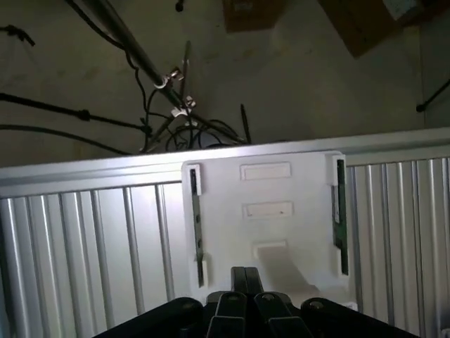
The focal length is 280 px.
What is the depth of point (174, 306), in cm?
9.9
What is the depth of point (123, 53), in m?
1.163
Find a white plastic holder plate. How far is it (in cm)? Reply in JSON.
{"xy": [263, 202], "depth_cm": 33.2}
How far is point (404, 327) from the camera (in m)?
0.355
